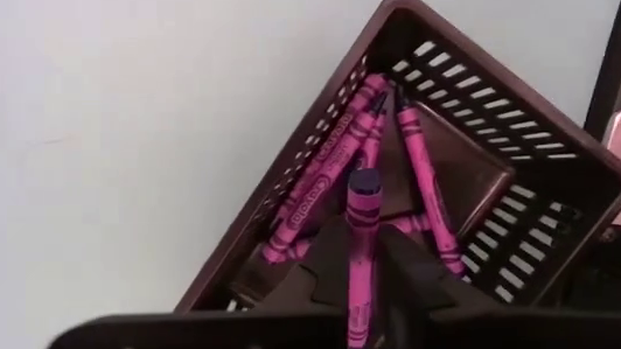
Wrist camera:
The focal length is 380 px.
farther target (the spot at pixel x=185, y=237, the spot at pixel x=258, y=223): the spot at pixel x=185, y=237
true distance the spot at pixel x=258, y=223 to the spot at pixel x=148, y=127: 7.6 centimeters
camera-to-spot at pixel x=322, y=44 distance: 17.5 centimeters
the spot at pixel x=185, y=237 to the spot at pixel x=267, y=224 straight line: 4.7 centimeters
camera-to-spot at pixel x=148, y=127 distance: 18.4 centimeters
